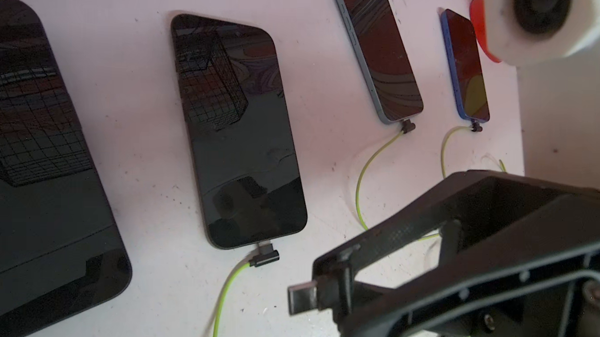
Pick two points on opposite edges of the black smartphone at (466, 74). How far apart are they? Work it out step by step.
Real size ≈ 14.9 cm
Endpoints: (455, 13), (475, 120)
Size in the image = √((475 − 455)² + (120 − 13)²) = 109 px
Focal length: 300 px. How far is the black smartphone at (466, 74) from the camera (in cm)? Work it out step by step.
Depth = focal length × real size / size in the image = 300 × 14.9 / 109 = 41.0 cm
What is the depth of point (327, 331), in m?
0.224
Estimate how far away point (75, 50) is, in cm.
16.5
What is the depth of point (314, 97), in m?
0.259
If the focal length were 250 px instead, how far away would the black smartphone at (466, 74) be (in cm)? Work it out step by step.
Depth = focal length × real size / size in the image = 250 × 14.9 / 109 = 34.2 cm
